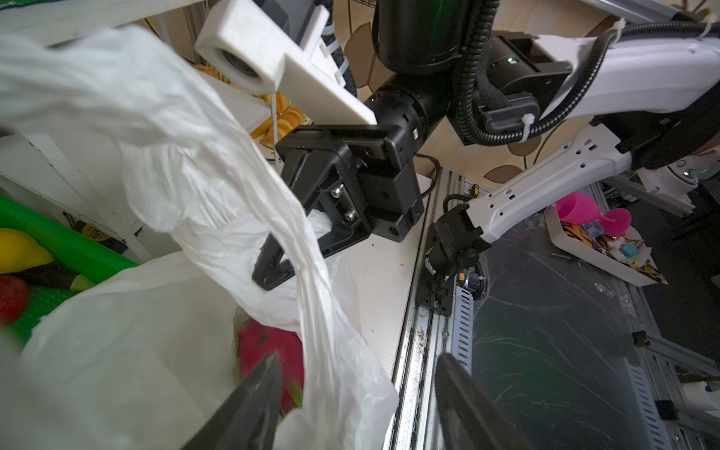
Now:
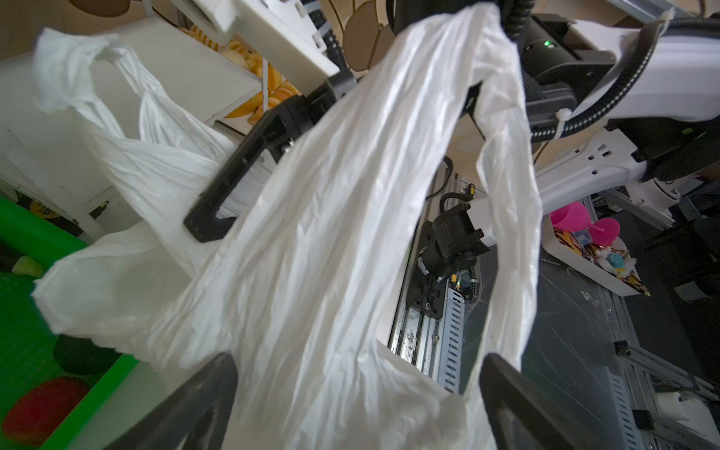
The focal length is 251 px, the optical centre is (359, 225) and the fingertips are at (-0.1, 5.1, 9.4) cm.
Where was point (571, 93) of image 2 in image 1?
[534, 100]
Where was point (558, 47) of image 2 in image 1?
[520, 62]
